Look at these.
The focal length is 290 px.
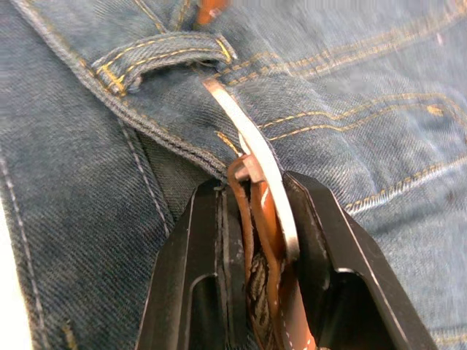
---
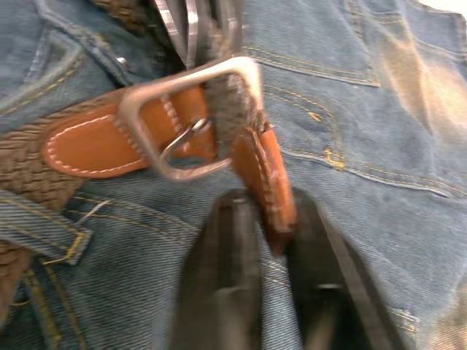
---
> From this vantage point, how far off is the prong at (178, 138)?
4 inches
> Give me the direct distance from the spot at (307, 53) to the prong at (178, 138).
6 inches
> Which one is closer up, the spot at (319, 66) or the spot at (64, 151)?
the spot at (64, 151)
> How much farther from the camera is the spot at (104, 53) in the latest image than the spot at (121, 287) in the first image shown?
2 inches
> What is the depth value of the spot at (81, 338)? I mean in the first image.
3 inches
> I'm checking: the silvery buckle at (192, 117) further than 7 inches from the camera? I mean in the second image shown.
no
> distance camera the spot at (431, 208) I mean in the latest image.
9 inches
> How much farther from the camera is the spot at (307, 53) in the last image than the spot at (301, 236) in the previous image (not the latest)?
6 inches
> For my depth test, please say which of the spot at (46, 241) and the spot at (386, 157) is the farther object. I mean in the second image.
the spot at (386, 157)
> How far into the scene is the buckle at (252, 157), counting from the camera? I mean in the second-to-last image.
3 inches
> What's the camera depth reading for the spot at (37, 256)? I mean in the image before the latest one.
3 inches
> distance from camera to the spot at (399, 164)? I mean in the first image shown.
4 inches
